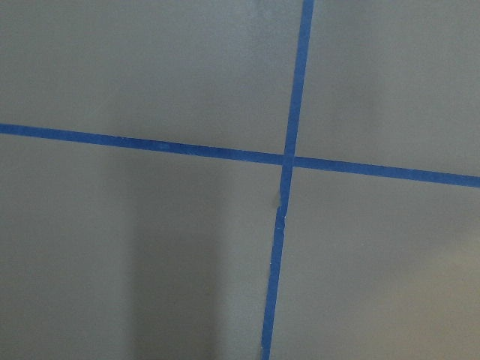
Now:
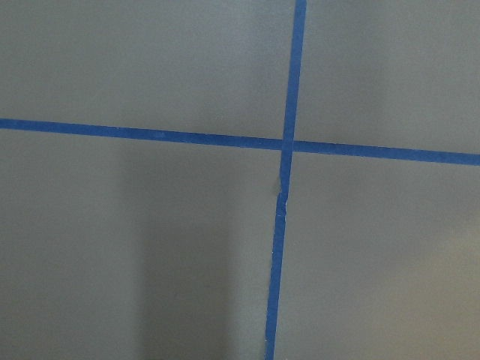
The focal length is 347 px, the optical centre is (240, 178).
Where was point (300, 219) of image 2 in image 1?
[298, 232]
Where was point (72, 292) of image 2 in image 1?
[73, 297]
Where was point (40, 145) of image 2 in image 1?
[44, 152]
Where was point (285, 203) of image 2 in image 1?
[284, 216]
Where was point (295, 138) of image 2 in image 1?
[295, 154]
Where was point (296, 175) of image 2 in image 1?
[296, 189]
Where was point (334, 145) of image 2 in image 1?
[333, 162]
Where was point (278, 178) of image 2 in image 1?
[278, 192]
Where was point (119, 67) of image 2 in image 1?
[126, 78]
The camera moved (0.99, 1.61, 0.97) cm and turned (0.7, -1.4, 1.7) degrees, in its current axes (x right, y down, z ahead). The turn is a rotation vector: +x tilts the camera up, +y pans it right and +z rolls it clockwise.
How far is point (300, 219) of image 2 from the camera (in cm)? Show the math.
In image 1: (298, 232)
Lens distortion: small
Without the rotation = (298, 232) rotated by (-0.7, 1.4, -1.7) degrees = (309, 235)
Parallax in y = 235 - 219 = 16 px
Pixels from centre = 235 - 178 = 57 px
Depth = (focal length * move down - pixels from centre * move ahead) / parallax = (347 * 1.61 - 57 * 0.97) / 16 = (558.67 - 55.29) / 16 = 503.38 / 16 = 31.5 cm
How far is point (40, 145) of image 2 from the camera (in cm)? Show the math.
In image 1: (44, 152)
Lens distortion: small
Without the rotation = (44, 152) rotated by (-0.7, 1.4, -1.7) degrees = (55, 162)
Parallax in y = 162 - 145 = 17 px
Pixels from centre = 162 - 178 = -16 px
Depth = (focal length * move down - pixels from centre * move ahead) / parallax = (347 * 1.61 - (-16) * 0.97) / 17 = (558.67 - (-15.52)) / 17 = 574.19 / 17 = 33.8 cm
